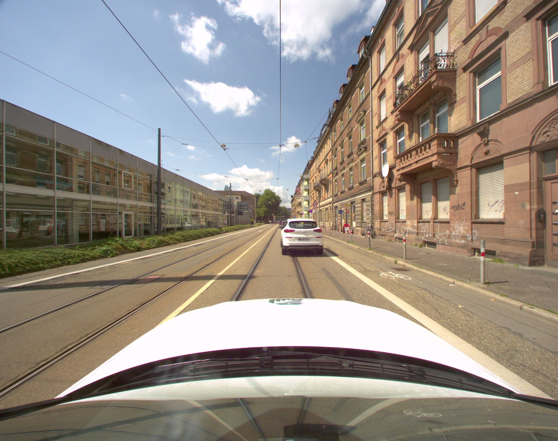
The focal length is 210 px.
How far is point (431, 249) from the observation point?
9612 mm

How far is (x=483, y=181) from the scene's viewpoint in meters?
7.76

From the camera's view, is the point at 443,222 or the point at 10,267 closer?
the point at 10,267

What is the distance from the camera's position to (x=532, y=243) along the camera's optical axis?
20.0 feet

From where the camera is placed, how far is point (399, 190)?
1323 cm

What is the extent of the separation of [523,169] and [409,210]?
571 cm

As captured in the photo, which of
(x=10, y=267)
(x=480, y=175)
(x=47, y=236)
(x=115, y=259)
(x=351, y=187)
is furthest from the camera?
(x=47, y=236)

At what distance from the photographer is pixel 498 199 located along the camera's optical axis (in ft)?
23.8

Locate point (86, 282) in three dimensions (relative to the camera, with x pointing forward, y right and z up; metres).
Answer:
(5.35, -5.05, -1.61)

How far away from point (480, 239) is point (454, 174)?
2.73 m

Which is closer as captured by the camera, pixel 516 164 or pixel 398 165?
pixel 516 164

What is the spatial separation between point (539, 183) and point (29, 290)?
13658mm

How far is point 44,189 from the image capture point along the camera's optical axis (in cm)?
1188

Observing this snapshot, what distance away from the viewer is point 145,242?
40.2 ft

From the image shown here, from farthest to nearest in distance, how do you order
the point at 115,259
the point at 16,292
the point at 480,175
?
the point at 115,259 > the point at 480,175 > the point at 16,292

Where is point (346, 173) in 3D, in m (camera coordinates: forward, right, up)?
(23.30, 7.07, 5.05)

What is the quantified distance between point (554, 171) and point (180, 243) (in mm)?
17934

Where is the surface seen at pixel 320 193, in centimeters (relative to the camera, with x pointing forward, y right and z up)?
(3956, 712, 486)

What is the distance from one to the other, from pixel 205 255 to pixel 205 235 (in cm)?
1210

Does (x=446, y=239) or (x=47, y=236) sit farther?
(x=47, y=236)

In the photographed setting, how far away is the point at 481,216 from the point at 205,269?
10183 mm

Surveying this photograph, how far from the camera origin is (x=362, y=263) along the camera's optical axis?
7619 mm

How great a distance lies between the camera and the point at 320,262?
25.0ft
